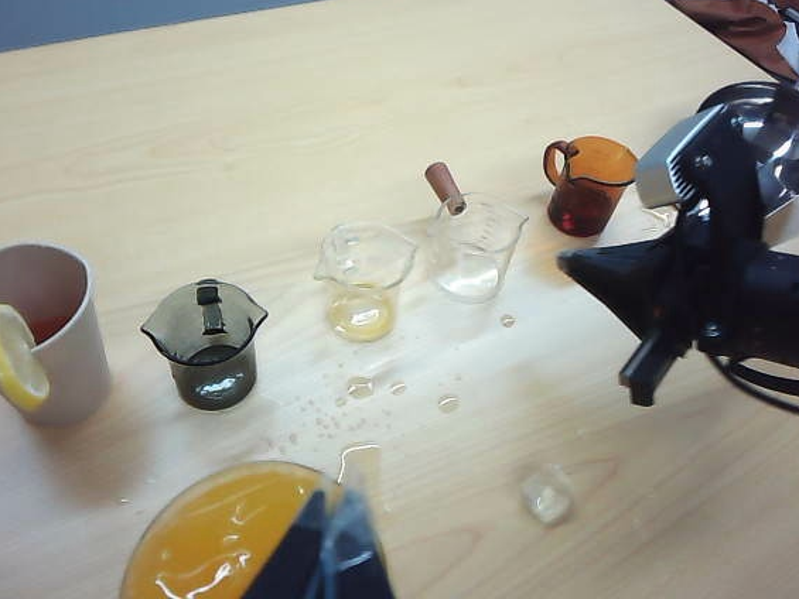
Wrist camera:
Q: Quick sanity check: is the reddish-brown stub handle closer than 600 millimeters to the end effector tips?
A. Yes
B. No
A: A
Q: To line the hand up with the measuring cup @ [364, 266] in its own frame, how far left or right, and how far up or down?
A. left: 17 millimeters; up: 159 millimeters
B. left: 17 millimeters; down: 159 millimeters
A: B
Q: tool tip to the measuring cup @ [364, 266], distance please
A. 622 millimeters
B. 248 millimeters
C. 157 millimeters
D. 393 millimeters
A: D
